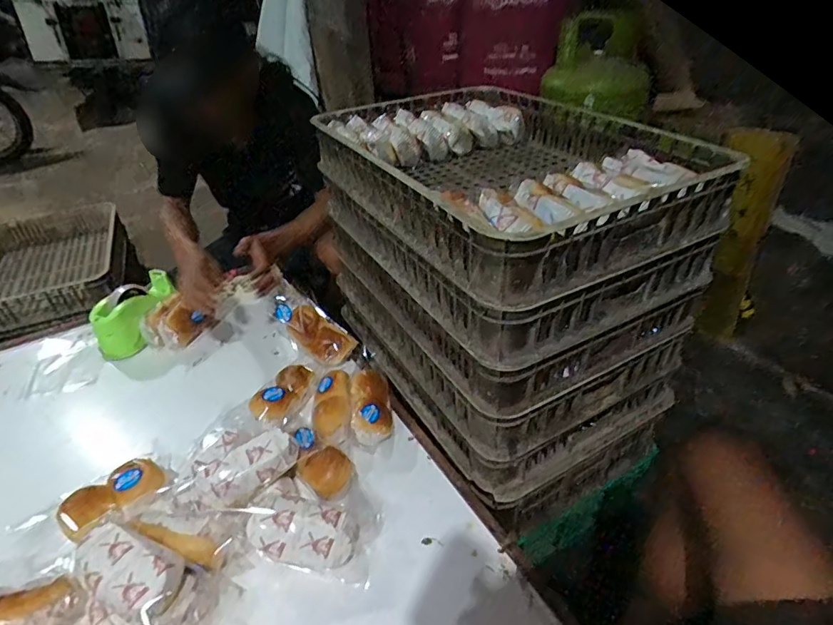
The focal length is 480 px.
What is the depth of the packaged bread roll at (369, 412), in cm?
82.9
